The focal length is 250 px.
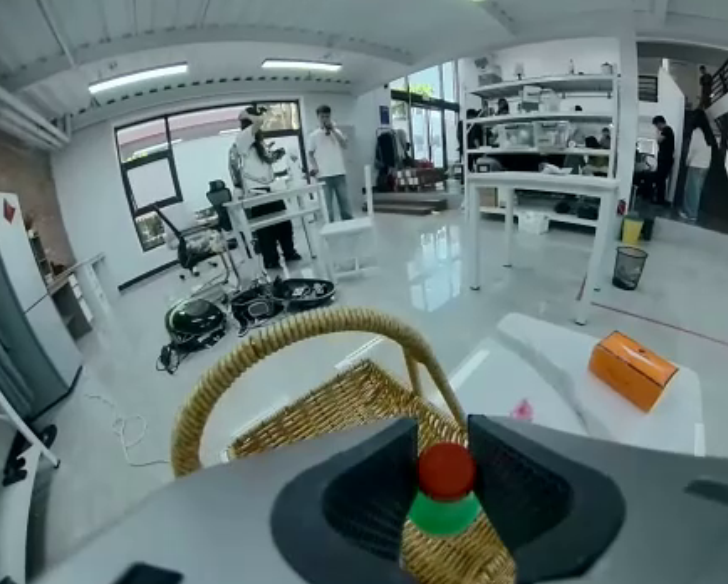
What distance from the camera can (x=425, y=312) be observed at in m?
1.455

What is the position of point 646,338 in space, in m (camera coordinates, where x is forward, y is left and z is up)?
(0.767, -1.410, -0.250)

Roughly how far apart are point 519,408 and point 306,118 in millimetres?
5615

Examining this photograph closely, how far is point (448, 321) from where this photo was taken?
1.331 metres

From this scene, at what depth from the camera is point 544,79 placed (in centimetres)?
179.5

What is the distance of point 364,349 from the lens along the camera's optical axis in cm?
127.8

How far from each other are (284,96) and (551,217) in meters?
5.031

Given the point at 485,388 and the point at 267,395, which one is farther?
the point at 267,395

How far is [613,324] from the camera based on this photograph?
3.055 feet

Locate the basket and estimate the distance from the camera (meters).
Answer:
(316, 420), 0.228 meters

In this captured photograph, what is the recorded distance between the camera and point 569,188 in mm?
847

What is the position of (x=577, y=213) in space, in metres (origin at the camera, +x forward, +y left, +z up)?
(2.261, -2.511, 0.986)

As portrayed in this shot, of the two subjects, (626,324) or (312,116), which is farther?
(312,116)

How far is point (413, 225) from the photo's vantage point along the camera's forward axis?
3443 mm

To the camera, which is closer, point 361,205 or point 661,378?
point 661,378

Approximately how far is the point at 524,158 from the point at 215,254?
3.943 metres

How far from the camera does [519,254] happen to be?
6.485 feet

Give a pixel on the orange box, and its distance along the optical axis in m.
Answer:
(634, 370), 0.261 m

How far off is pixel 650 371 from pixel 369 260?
221.2cm
